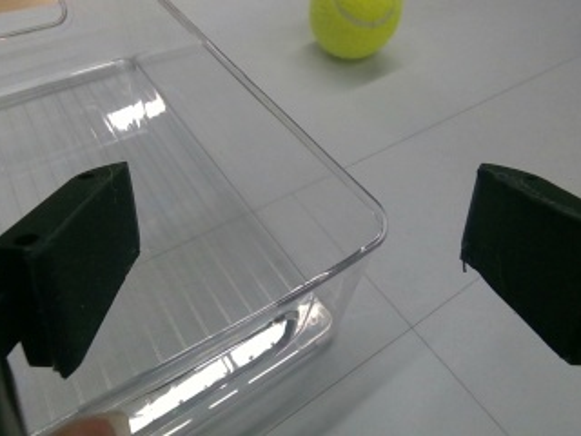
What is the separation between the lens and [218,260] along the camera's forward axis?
185 millimetres

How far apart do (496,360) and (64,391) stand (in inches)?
6.78

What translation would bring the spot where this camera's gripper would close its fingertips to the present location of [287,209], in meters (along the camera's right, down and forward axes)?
(-0.002, 0.000, 0.101)

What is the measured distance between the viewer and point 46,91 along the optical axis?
259 millimetres

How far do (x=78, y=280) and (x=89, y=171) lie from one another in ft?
0.09

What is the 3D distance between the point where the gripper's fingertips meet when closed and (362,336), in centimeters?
8.7

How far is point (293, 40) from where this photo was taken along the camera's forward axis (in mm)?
321

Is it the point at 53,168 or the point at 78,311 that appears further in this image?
the point at 53,168

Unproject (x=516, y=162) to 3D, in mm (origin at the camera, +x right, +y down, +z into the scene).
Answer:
(139, -34, 247)

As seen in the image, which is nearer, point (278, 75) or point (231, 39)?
point (278, 75)

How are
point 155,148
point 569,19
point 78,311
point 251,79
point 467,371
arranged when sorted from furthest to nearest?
point 569,19 > point 251,79 > point 155,148 > point 467,371 > point 78,311

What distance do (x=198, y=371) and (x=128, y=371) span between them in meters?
0.03

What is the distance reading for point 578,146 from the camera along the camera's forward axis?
262 mm

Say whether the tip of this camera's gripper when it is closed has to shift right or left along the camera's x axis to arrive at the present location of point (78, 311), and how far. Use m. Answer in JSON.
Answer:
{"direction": "left", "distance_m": 0.041}

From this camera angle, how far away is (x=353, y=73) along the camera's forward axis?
297mm

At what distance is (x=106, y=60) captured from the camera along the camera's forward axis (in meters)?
0.29

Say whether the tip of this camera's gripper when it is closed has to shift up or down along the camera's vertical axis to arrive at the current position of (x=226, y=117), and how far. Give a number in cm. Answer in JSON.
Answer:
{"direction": "up", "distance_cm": 6.1}

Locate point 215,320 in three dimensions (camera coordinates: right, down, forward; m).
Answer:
(-0.032, 0.044, 0.166)

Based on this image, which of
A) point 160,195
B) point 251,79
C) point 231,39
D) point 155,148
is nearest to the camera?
point 160,195

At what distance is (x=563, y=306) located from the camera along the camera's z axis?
0.07 m

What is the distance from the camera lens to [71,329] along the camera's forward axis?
7.1 cm

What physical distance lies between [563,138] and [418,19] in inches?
6.74

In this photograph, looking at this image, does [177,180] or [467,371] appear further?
[177,180]

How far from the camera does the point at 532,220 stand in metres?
0.08

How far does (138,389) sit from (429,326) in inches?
4.79

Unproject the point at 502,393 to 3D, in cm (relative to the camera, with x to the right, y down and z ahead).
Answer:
(8.4, 7.0, 15.9)

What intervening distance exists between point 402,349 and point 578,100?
25.2 cm
